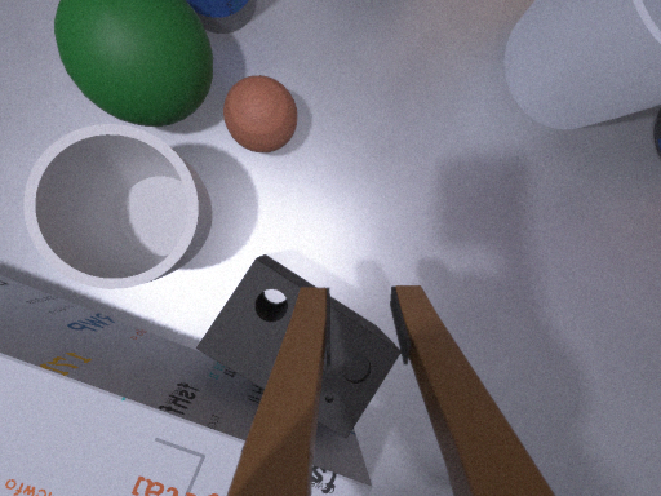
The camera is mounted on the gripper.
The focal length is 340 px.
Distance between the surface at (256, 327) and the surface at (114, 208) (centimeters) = 11
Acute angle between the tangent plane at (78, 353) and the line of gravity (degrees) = 0
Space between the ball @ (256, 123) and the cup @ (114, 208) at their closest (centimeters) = 3
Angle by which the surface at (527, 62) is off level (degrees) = 85
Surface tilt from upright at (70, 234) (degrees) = 3
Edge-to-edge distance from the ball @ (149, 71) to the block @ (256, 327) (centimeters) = 8
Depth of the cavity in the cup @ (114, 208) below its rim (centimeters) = 5
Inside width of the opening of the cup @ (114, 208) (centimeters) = 6
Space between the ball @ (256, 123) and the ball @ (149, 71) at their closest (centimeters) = 1
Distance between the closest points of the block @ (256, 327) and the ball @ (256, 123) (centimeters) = 6
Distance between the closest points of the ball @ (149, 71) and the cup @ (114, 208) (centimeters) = 1
